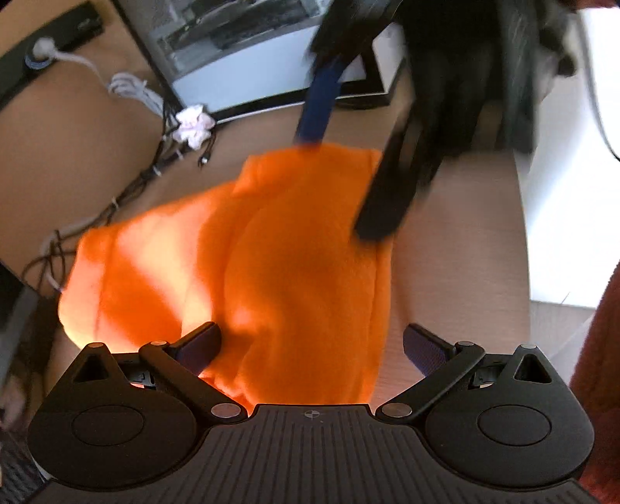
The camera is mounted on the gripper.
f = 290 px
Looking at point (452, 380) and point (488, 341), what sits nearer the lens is point (452, 380).
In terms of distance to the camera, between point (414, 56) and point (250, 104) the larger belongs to point (250, 104).
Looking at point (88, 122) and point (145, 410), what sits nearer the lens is point (145, 410).
